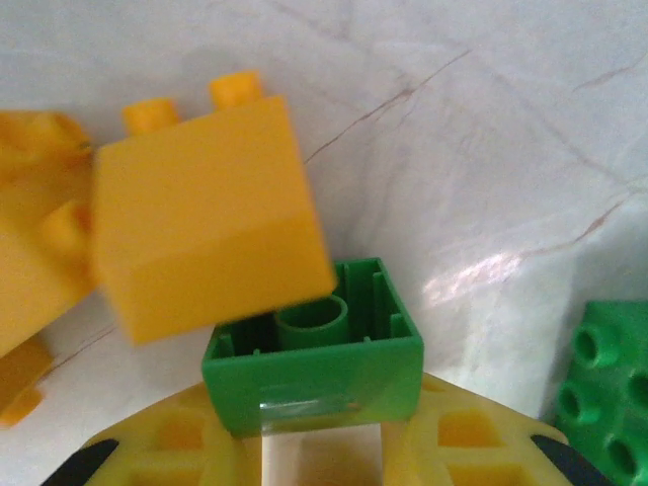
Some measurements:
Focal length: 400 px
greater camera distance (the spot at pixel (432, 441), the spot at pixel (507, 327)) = spot at pixel (507, 327)
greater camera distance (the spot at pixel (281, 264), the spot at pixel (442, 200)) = spot at pixel (442, 200)
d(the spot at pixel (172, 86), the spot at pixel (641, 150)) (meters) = 0.099
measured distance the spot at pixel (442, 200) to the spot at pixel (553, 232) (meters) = 0.028
